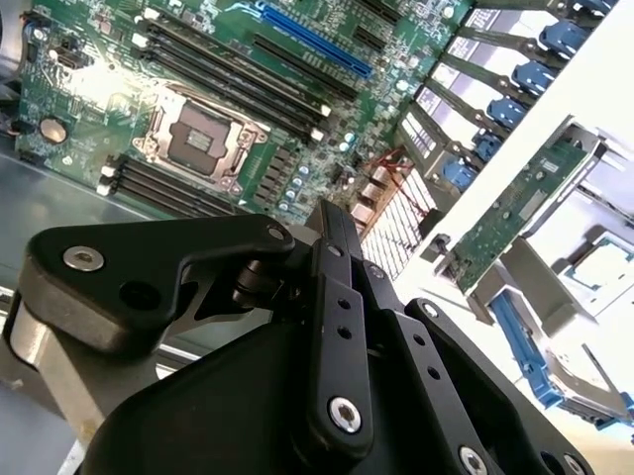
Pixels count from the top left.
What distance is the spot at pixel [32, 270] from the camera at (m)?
Looks like 0.064 m.
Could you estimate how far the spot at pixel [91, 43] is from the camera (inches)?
It's 11.8 in away.
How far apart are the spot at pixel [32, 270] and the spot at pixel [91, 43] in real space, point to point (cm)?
Around 30.8 cm, point to point.
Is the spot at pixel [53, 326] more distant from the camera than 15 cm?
Nope
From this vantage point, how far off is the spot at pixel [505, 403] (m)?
The depth is 0.087 m.
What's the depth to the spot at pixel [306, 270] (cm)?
I'd say 10.8 cm.
